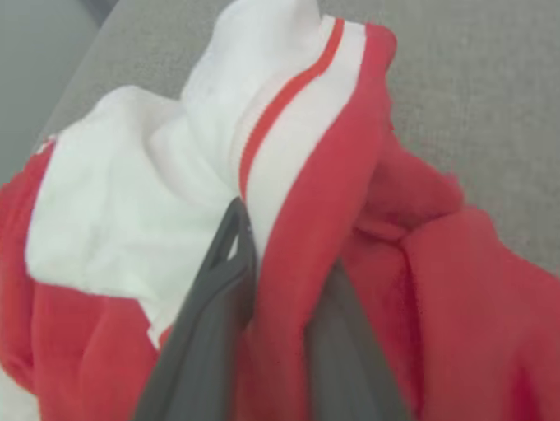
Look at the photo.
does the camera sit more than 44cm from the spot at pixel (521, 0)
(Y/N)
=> N
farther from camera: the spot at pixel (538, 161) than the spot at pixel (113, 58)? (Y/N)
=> N
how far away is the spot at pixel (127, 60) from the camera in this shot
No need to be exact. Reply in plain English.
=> Maybe 26cm.
